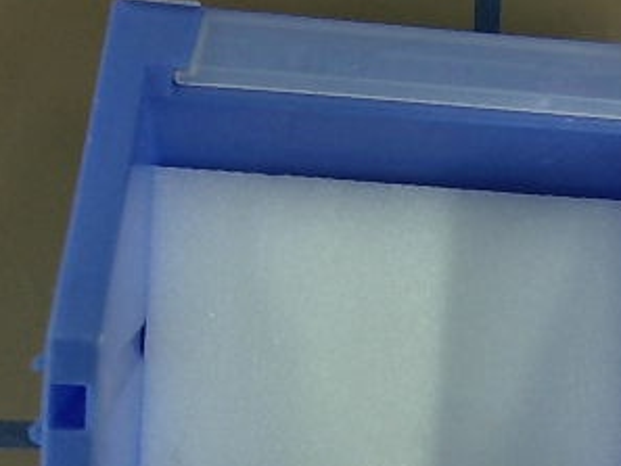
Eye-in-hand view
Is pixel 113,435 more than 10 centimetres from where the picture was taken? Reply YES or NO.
YES.
